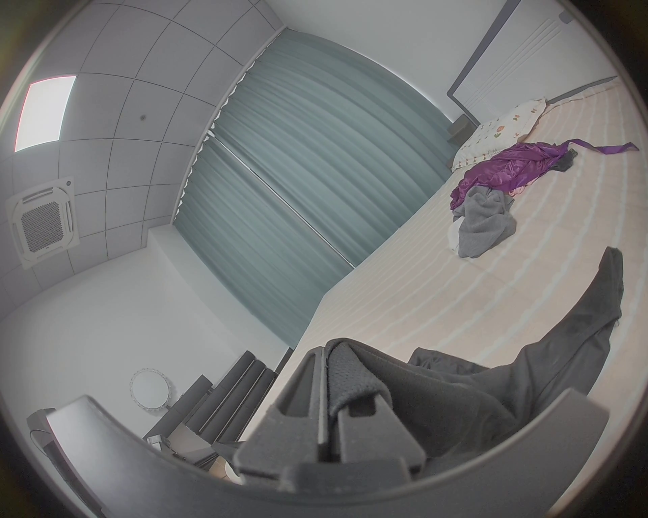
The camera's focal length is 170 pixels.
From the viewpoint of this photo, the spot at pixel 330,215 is 1.70m away.
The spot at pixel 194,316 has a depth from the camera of 2.07m.
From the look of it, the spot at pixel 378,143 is 1.36m from the camera.
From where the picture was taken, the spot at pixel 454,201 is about 0.50m away.
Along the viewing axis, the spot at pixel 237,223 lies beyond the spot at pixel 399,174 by 0.61m.
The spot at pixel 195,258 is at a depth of 2.34m.
